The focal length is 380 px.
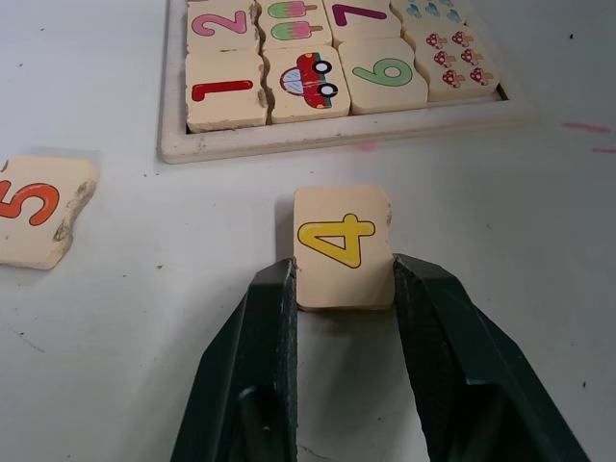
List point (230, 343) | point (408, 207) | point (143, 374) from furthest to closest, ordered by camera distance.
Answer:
point (408, 207) → point (143, 374) → point (230, 343)

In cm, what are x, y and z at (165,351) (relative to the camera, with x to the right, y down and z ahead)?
(-3.7, 3.0, 9.4)

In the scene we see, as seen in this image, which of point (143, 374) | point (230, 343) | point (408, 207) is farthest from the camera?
point (408, 207)

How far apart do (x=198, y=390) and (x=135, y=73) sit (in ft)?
0.422

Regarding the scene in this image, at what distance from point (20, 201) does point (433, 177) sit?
126mm

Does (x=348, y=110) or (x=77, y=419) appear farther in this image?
(x=348, y=110)

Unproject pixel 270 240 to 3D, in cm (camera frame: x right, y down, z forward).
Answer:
(-1.1, 0.3, 11.0)

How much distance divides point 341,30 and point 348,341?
11.9 cm

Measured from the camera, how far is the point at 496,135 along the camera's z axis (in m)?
0.129

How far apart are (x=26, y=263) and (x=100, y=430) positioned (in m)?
0.051

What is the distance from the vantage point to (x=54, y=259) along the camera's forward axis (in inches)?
4.10

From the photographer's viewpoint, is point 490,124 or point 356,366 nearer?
point 356,366

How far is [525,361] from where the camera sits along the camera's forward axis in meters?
0.063

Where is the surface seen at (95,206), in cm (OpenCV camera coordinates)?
(-6.6, -0.8, 11.4)

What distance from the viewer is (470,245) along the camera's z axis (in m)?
0.109

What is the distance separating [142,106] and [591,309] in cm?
15.5

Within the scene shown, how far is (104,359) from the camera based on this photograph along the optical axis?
9.3 cm

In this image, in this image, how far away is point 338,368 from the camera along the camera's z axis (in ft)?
0.305

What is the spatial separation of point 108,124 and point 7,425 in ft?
0.307

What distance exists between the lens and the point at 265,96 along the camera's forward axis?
12.9 centimetres

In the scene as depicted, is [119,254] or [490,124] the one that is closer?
[119,254]

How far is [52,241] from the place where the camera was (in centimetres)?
10.5

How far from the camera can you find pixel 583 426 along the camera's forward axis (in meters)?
0.086
